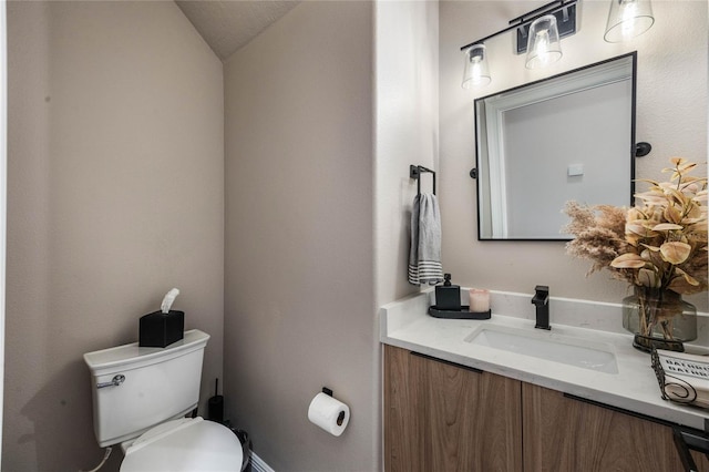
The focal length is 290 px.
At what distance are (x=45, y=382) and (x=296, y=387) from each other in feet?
3.30

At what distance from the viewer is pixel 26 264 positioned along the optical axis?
1114 millimetres

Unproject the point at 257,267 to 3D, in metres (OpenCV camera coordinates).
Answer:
(-0.51, 0.17, 1.50)

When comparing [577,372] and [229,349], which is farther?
[229,349]

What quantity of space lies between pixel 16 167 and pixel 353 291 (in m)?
1.38

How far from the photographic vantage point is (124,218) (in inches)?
53.6

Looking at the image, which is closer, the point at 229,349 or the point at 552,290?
the point at 552,290

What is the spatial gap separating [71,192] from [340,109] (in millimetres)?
1201

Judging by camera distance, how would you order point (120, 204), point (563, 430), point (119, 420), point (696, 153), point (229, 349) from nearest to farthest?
point (563, 430)
point (696, 153)
point (119, 420)
point (120, 204)
point (229, 349)

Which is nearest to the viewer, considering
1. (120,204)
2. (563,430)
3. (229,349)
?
(563,430)

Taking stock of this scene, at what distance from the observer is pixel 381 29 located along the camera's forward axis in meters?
1.08

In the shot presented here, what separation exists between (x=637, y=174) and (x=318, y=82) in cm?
128

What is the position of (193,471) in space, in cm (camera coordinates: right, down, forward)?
(-56, 81, 99)

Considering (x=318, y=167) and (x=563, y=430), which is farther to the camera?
(x=318, y=167)

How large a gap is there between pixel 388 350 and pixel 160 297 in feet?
3.95

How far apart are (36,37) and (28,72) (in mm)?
155

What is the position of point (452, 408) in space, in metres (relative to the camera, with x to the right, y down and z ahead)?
(0.30, 0.53, 0.89)

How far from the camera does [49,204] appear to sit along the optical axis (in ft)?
3.84

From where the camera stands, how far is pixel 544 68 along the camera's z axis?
123 centimetres

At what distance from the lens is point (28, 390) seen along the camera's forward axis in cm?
113

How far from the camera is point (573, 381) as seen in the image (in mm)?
717

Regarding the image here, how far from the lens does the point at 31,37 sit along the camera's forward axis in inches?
44.7

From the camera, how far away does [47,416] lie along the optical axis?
3.84 ft
